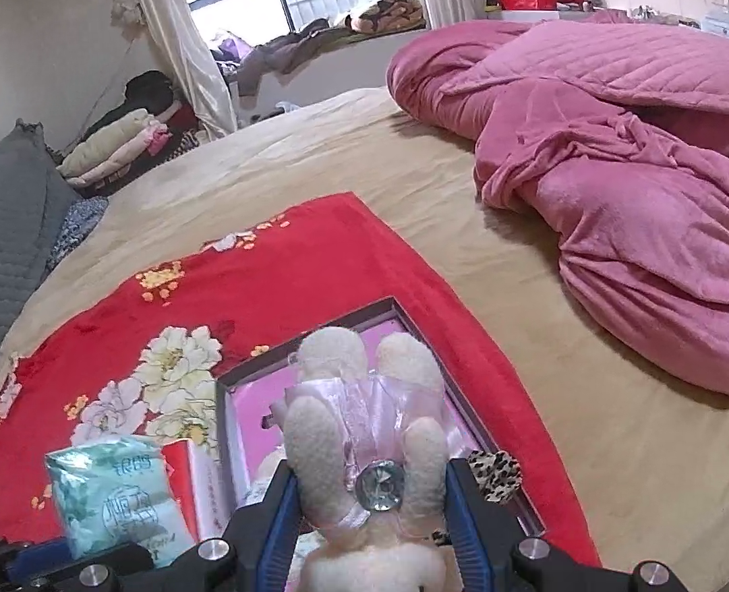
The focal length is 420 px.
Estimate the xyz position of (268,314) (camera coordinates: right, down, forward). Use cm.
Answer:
(-13.2, 2.4, 55.9)

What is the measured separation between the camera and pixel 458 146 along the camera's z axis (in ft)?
2.904

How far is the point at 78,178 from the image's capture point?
160.5 centimetres

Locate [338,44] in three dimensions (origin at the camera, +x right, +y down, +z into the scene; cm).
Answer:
(-18.8, -179.9, 254.7)

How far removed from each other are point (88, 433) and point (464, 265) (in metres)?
0.589

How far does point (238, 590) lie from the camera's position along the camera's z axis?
0.062 m

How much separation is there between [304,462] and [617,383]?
350 mm

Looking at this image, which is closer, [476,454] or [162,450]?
[476,454]

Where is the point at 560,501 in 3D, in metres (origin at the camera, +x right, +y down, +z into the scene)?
(0.152, 0.152, 0.262)

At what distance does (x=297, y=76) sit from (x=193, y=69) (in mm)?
771

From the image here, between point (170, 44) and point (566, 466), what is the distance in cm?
275.5

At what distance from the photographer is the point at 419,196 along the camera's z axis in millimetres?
733

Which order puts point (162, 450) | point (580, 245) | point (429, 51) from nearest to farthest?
point (162, 450), point (580, 245), point (429, 51)

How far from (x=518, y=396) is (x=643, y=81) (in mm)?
573

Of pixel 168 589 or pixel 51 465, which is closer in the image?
pixel 168 589

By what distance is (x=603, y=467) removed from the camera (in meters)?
0.280

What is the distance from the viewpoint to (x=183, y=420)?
445 millimetres

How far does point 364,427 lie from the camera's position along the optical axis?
112mm

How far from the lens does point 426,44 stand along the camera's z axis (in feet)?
2.904

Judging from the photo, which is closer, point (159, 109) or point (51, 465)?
point (51, 465)

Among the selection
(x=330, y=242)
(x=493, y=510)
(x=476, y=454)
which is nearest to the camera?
(x=493, y=510)

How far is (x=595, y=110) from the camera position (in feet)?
1.758

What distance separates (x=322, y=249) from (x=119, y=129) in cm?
165.3
